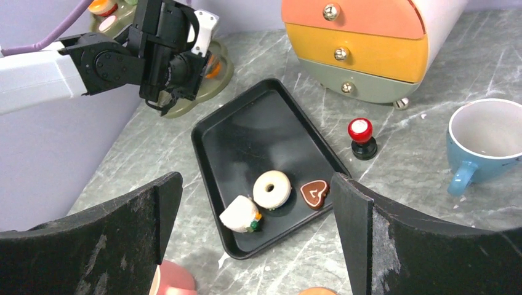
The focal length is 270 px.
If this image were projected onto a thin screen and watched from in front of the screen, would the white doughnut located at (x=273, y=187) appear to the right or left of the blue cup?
left
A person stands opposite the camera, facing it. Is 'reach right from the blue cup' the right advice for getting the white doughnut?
yes
